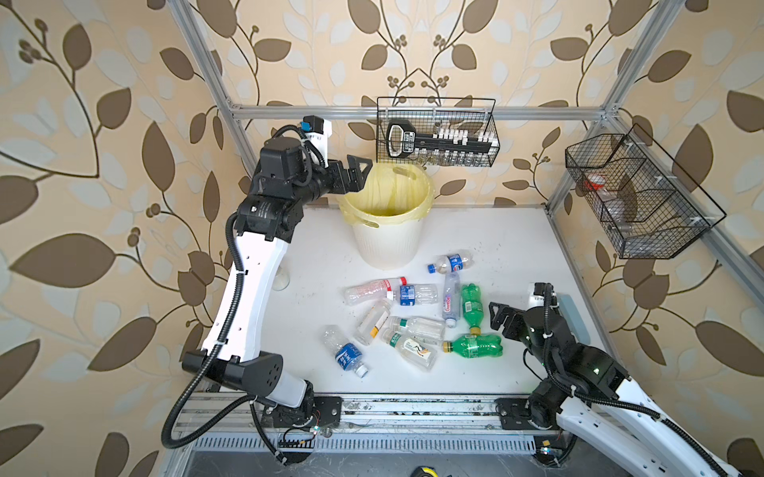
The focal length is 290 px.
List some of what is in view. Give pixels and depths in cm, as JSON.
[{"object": "white ribbed trash bin", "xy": [396, 246], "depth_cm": 92.4}, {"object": "clear bottle green neck band", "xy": [428, 331], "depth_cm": 87.7}, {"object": "red cap item in basket", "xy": [595, 181], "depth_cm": 81.7}, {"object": "black white tool in basket", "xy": [404, 141], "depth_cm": 85.3}]
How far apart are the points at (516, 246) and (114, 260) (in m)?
1.14
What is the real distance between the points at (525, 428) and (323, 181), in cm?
75.9
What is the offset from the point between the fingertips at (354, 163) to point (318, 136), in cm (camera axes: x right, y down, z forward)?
-5.4, -2.6, -10.0
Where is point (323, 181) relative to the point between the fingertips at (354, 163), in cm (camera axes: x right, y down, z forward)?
-4.4, 6.0, -10.2
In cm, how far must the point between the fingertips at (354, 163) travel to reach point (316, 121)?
13.6
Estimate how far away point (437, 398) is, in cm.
78.0
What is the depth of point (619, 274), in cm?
90.0
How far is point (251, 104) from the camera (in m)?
0.93
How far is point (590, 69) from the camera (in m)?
0.84
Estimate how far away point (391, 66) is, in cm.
84.2
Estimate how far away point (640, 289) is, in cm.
83.2
